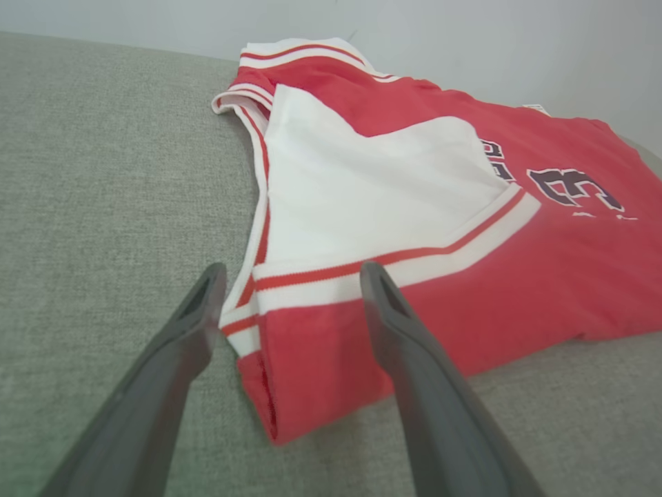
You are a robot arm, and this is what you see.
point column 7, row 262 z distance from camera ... 96 mm
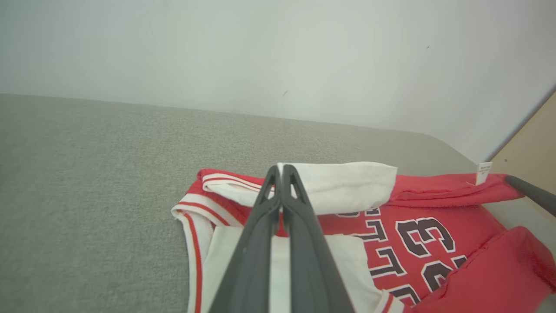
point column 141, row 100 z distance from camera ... 448 mm
